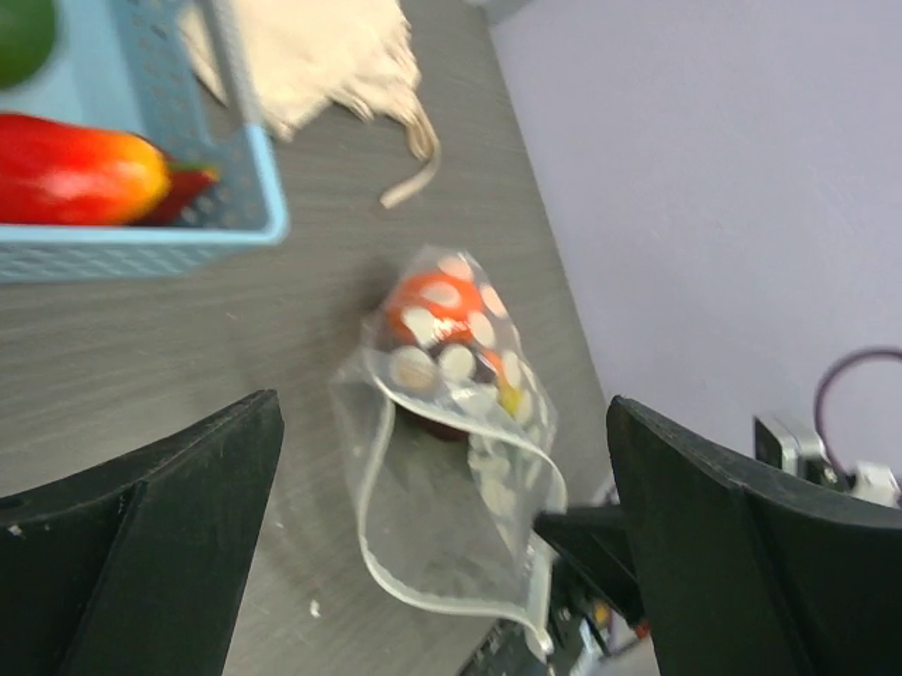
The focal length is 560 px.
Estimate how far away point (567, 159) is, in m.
0.84
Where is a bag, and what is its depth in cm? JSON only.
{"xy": [446, 414], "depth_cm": 32.5}
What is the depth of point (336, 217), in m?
0.45
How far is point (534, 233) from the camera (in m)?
0.77
